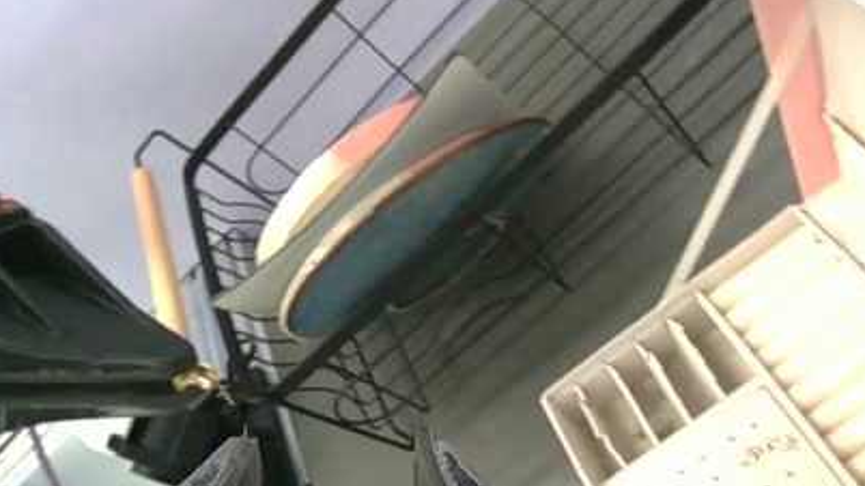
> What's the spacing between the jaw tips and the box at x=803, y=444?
Approx. 31.4 cm
